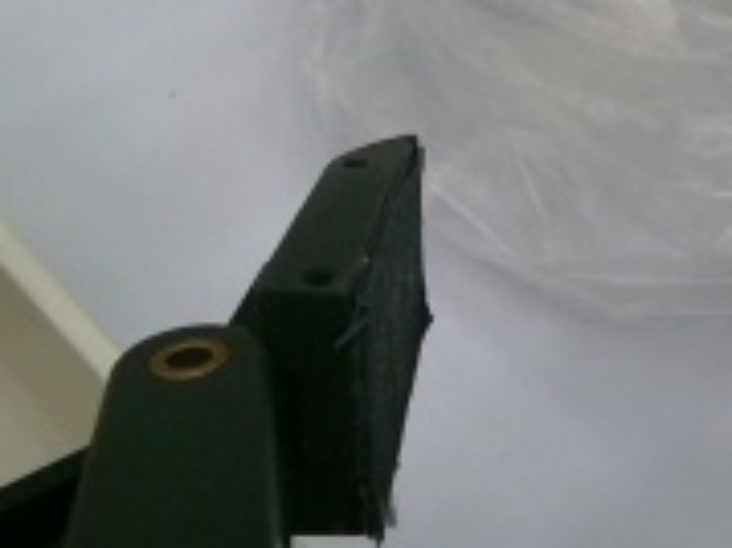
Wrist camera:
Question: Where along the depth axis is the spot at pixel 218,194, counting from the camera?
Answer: around 9.8 inches

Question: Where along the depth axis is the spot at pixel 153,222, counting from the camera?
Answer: around 9.6 inches

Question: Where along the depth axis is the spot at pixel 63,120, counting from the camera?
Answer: around 9.8 inches

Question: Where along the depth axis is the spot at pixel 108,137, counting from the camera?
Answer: around 9.9 inches

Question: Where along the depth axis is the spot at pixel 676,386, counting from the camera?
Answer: around 9.8 inches

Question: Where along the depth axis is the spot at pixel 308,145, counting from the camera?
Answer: around 10.2 inches

